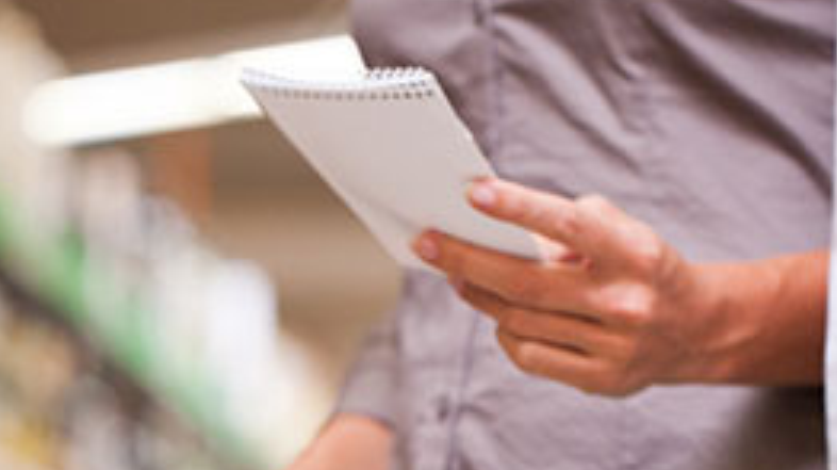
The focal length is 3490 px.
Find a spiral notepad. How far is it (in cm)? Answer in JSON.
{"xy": [388, 151], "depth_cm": 176.1}
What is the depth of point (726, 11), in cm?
205.0
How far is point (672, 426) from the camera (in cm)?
205.2
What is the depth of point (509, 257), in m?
1.85
